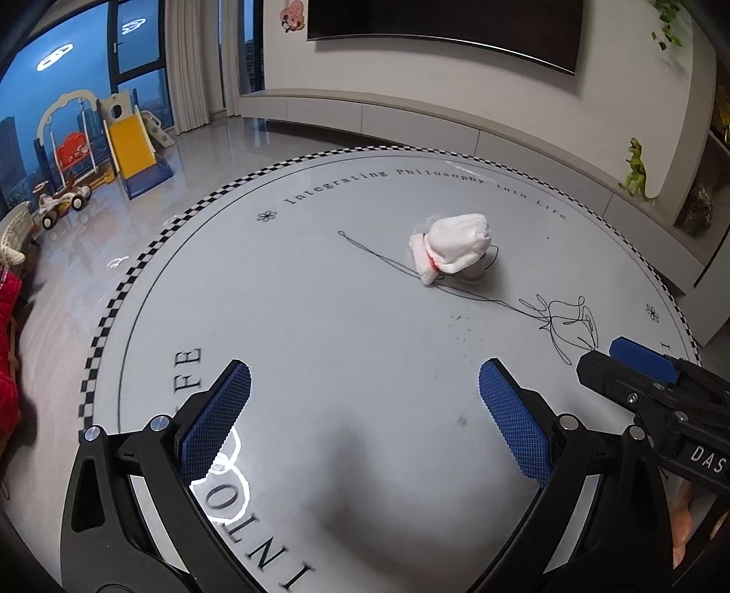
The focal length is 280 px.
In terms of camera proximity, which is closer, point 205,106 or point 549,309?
point 549,309

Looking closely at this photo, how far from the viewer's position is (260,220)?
30.8cm

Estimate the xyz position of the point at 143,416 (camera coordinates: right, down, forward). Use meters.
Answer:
(-0.164, 0.091, 0.142)

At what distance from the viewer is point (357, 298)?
0.765 feet

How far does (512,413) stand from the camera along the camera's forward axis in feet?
0.261

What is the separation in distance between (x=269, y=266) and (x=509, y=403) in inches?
9.11

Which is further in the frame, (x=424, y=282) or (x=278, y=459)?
(x=424, y=282)

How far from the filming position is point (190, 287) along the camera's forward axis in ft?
0.757

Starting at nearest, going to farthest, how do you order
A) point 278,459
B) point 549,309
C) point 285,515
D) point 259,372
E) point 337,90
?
1. point 285,515
2. point 278,459
3. point 259,372
4. point 549,309
5. point 337,90

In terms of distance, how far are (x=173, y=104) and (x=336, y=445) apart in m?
3.589

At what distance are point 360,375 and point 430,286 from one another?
0.106 meters

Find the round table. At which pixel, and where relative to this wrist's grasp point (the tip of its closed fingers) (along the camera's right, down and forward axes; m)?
(151, 283), offset (-0.225, -0.044, 0.100)

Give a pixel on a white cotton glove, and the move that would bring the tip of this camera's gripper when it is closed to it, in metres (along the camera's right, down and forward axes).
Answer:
[454, 247], offset (0.072, -0.072, 0.094)

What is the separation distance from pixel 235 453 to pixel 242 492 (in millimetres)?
27

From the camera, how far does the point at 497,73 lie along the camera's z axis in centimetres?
94.5

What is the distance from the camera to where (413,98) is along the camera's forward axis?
1310mm

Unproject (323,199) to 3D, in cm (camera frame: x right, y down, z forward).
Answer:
(-5.6, -11.8, 34.3)

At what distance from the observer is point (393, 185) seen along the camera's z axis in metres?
0.381

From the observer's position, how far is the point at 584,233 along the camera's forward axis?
34.9cm
